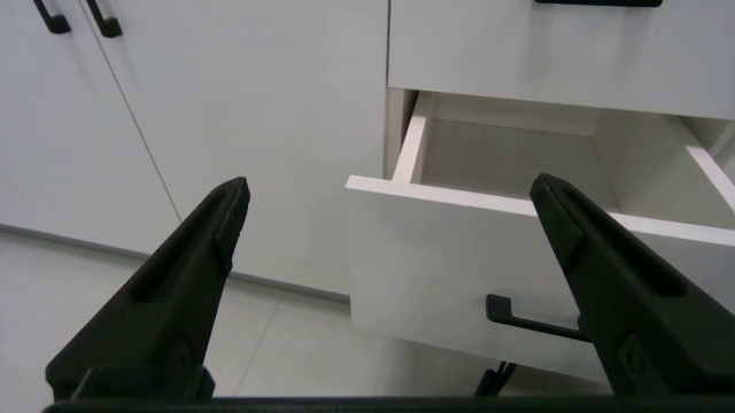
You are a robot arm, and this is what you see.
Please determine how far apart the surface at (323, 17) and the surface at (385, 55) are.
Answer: 7.9cm
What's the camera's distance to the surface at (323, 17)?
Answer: 40.8cm
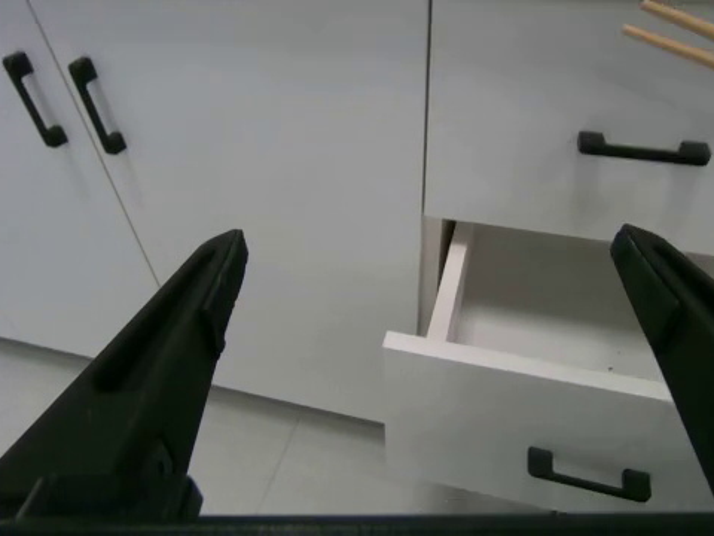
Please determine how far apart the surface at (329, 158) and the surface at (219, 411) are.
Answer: 62.7cm
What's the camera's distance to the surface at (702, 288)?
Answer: 9.6cm
